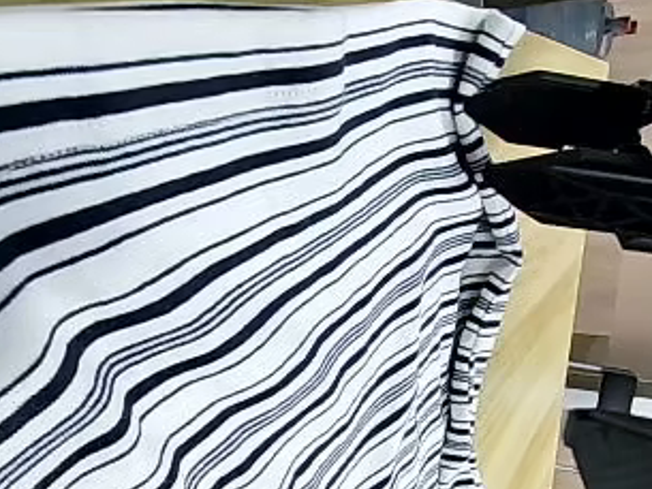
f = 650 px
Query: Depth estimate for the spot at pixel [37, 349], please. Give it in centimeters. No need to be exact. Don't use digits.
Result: ten centimetres
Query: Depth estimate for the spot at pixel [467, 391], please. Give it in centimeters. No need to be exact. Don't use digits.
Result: thirty-three centimetres
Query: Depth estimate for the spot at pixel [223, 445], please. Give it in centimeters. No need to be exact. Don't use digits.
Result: fifteen centimetres
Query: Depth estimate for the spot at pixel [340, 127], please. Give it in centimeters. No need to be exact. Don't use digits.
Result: nineteen centimetres
